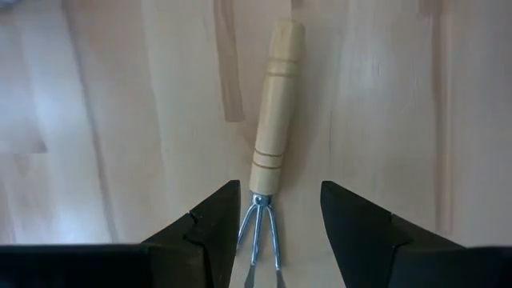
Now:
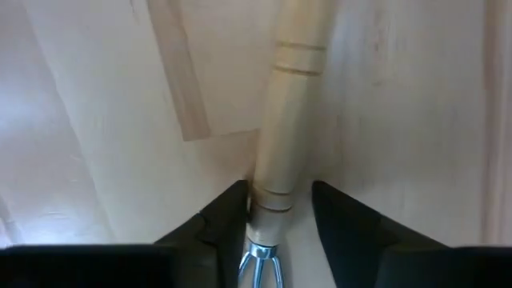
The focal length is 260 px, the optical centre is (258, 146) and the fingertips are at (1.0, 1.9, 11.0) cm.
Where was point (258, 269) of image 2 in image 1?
[259, 214]
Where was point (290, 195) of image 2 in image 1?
[280, 157]
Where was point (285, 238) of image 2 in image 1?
[279, 195]
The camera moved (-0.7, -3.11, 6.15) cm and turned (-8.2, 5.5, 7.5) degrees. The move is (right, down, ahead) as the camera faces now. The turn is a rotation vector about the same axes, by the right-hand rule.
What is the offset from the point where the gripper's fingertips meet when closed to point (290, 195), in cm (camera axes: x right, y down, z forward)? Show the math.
Same point in image 1: (280, 157)
Lens distortion: small
Without the rotation = (280, 157) rotated by (8.2, -5.5, -7.5) degrees = (254, 118)
Parallax in y = 118 − 195 = -77 px
Pixels from centre = 118 − 146 = -28 px
Depth = (focal length × move down − pixels from centre × move ahead) / parallax = (260 × (-3.11) − (-28) × 6.15) / (-77) = (-808.6 − (-172.2)) / (-77) = -636.4 / (-77) = 8.3 cm
Right of the camera = (x − centre x) × depth / focal length = (290 − 258) × 8.3 / 260 = 1.0 cm
Down from the camera = (y − centre y) × depth / focal length = (195 − 146) × 8.3 / 260 = 1.6 cm
Offset = (right, down, depth) − fingertips = (1.0, 1.6, 8.3) − (1.0, 1.9, 11.0) = (0.0, -0.3, -2.7) cm
Between the fingers? maybe
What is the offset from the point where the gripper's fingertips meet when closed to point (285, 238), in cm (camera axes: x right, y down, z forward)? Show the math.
Same point in image 1: (279, 195)
Lens distortion: small
Without the rotation = (279, 195) rotated by (8.2, -5.5, -7.5) degrees = (258, 156)
Parallax in y = 156 − 238 = -82 px
Pixels from centre = 156 − 146 = 10 px
Depth = (focal length × move down − pixels from centre × move ahead) / parallax = (260 × (-3.11) − 10 × 6.15) / (-82) = (-808.6 − 61.5) / (-82) = -870.1 / (-82) = 10.6 cm
Right of the camera = (x − centre x) × depth / focal length = (285 − 258) × 10.6 / 260 = 1.1 cm
Down from the camera = (y − centre y) × depth / focal length = (238 − 146) × 10.6 / 260 = 3.8 cm
Offset = (right, down, depth) − fingertips = (1.1, 3.8, 10.6) − (1.0, 1.9, 11.0) = (0.1, 1.9, -0.4) cm
Between the fingers? maybe
